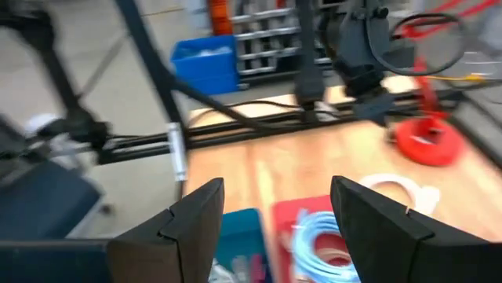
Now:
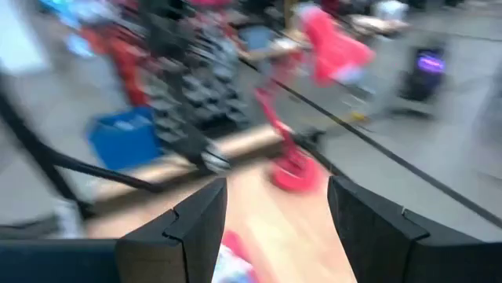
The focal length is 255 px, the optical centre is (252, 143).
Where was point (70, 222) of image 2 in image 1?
[177, 146]
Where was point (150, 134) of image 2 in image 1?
[229, 64]
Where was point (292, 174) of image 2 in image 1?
[422, 141]
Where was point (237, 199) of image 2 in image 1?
[348, 156]
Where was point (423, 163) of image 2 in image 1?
out of view
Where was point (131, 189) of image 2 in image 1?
[229, 122]
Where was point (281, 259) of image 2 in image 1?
hidden
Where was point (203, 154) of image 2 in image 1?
[317, 101]
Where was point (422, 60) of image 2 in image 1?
out of view
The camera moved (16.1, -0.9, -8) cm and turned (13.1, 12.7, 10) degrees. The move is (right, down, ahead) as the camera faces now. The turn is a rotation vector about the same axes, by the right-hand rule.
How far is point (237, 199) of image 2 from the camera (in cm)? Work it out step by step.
In image 1: (348, 156)
Lens distortion: small
Without the rotation = (348, 156) rotated by (-13.1, -12.7, -10) degrees = (295, 202)
Parallax in x = 295 - 237 = 58 px
Pixels from centre = 295 - 252 = 43 px
Depth = (focal length · move right - pixels from centre · move ahead) / parallax = (255 · 16.1 - 43 · (-8)) / 58 = (4105.5 - (-344)) / 58 = 4449.5 / 58 = 76.7 cm
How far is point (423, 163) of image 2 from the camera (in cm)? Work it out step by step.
In image 1: out of view, so can't triangulate
Depth ≈ 195.9 cm
